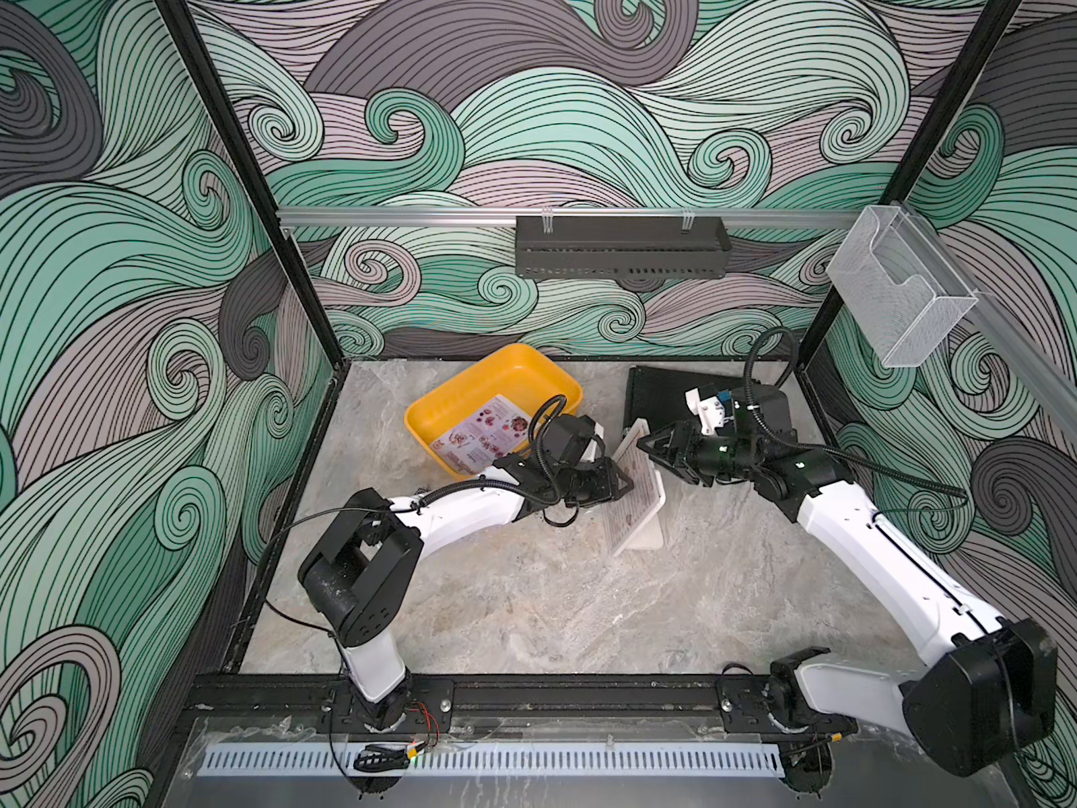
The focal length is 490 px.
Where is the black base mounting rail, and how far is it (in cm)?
(477, 699), 76.5 cm
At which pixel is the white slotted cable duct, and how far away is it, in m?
(274, 762), 0.706 m
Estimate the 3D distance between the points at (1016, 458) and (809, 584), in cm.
36.4
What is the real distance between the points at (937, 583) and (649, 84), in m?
0.809
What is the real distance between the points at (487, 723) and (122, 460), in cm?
62.8
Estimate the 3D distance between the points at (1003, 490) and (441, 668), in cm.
90.8
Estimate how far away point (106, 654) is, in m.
0.624
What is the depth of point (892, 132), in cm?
86.6
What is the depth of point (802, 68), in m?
0.793
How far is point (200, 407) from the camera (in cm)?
79.9
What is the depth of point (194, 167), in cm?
78.7
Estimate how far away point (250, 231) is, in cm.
93.2
